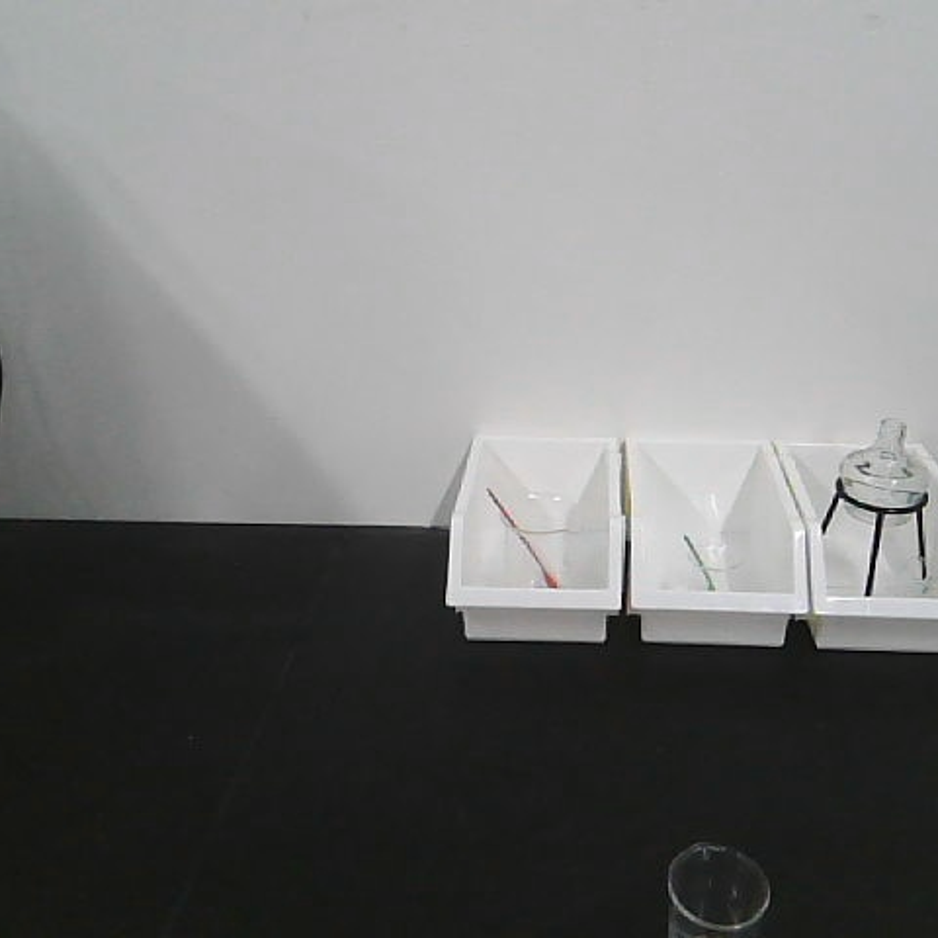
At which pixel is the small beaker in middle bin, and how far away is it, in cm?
(706, 561), 97.9 cm
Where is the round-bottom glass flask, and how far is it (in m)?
(882, 481), 0.901 m
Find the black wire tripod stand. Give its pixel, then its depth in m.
(919, 509), 0.945 m
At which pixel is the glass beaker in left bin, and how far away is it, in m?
(538, 522), 1.041 m
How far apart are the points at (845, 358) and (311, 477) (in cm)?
58.1
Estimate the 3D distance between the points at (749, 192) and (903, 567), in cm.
41.5
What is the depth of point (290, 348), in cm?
99.8
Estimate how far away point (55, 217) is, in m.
0.95
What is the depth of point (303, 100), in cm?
90.6
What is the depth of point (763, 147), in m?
0.91
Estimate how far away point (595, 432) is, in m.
1.02
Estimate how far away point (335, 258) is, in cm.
95.9
